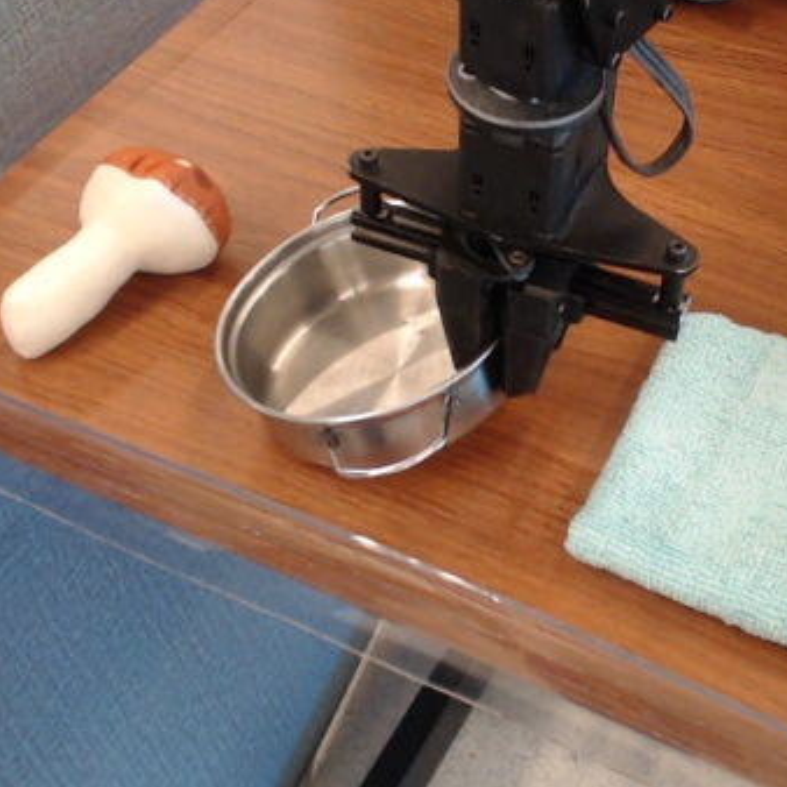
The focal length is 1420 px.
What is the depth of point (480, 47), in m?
0.345
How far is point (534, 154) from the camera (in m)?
0.360
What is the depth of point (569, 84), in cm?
34.8
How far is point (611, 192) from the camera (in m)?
0.397
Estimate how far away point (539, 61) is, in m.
0.337
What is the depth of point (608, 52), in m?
0.340
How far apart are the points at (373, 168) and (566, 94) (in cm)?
7.3
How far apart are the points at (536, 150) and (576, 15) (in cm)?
3.9
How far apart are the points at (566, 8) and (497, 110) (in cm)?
3.3
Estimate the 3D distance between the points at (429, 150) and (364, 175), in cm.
2.1
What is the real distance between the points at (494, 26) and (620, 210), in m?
0.074
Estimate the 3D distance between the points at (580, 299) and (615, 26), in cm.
8.9
